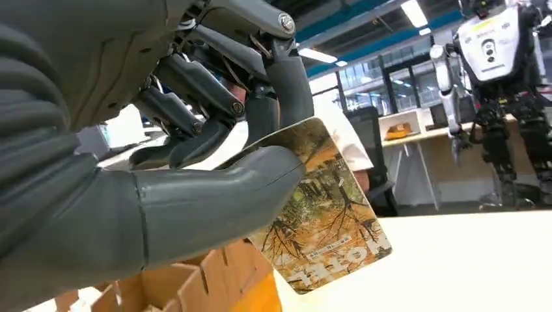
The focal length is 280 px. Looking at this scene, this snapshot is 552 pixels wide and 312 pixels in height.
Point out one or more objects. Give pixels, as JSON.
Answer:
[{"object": "box", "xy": [196, 288]}, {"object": "card", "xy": [329, 224]}]

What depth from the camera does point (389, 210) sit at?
110.8 centimetres

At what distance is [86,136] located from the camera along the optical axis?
2.113 ft
